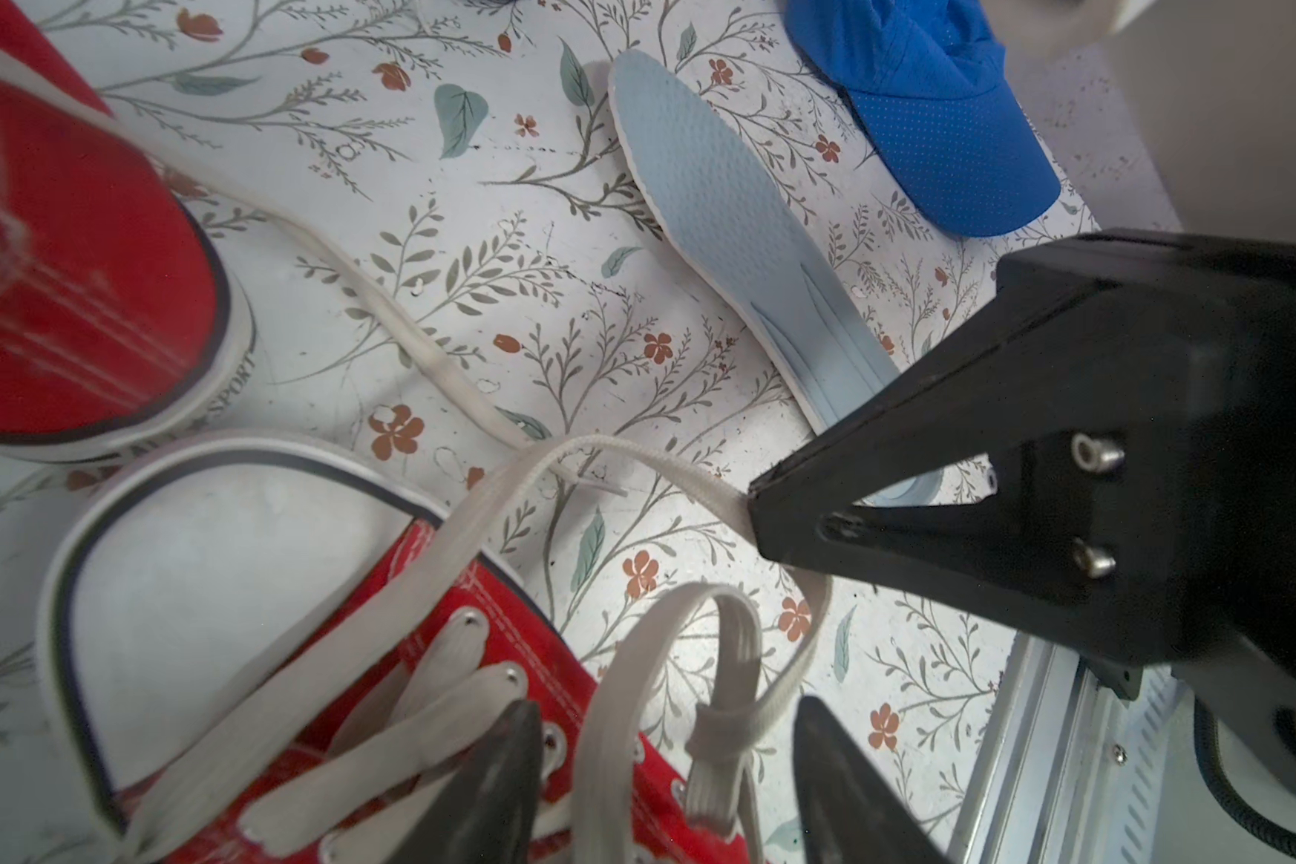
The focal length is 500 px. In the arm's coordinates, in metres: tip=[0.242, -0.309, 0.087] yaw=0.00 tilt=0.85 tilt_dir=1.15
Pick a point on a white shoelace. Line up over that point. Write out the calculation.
White shoelace: at (200, 784)
Spot straight below the gripper: (582, 672)
Offset right in the image ≈ -0.082 m
Offset up in the image ≈ -0.011 m
Image right, in the arm's axes = (cos(yaw), sin(yaw)) = (cos(0.00), sin(0.00)) = (1.000, 0.000)
Image up, in the arm's axes = (-sin(yaw), cos(yaw)) = (0.000, 1.000)
Move = offset right × image right + offset up × image up = -0.082 × (1.000, 0.000) + (-0.011) × (0.000, 1.000) = (-0.082, -0.011) m
Goal = tip + move = (0.242, -0.309) + (-0.082, -0.011) = (0.160, -0.320) m
Length of the move = √((-0.082)² + (-0.011)²) = 0.083 m
Lined up before moving (within 0.02 m)? 0.083 ≥ 0.02, so no
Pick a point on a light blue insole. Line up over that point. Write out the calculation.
Light blue insole: at (709, 190)
Spot straight below the gripper: (582, 672)
Offset right in the image ≈ 0.048 m
Offset up in the image ≈ 0.190 m
Image right, in the arm's axes = (cos(yaw), sin(yaw)) = (cos(0.00), sin(0.00)) = (1.000, 0.000)
Image up, in the arm's axes = (-sin(yaw), cos(yaw)) = (0.000, 1.000)
Move = offset right × image right + offset up × image up = 0.048 × (1.000, 0.000) + 0.190 × (0.000, 1.000) = (0.048, 0.190) m
Goal = tip + move = (0.242, -0.309) + (0.048, 0.190) = (0.290, -0.119) m
Length of the move = √(0.048² + 0.190²) = 0.196 m
Lined up before moving (within 0.02 m)? 0.196 ≥ 0.02, so no
